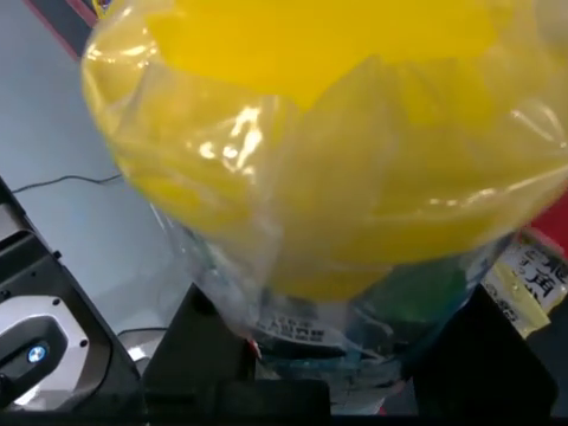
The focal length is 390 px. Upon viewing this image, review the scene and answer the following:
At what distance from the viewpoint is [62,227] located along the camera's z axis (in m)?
1.370

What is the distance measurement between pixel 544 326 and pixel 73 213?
55.33 inches

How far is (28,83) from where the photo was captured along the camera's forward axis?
1.790 meters

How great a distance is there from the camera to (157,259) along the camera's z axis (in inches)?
49.81

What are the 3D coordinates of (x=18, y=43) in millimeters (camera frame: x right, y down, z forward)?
(-1313, -840, 1949)

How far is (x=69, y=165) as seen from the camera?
1.515 meters

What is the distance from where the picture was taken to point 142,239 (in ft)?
4.279

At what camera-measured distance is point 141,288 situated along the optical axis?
123.3cm

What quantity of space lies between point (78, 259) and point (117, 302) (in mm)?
220

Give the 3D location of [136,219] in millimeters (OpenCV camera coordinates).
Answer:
(-504, 24, 1344)

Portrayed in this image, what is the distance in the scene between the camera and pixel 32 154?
61.77 inches

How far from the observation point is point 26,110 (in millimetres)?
1706

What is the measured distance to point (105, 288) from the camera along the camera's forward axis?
125.0 cm

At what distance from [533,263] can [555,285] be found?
0.044 m

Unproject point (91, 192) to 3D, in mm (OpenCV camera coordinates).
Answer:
(-696, -74, 1423)

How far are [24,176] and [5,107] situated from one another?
0.452m
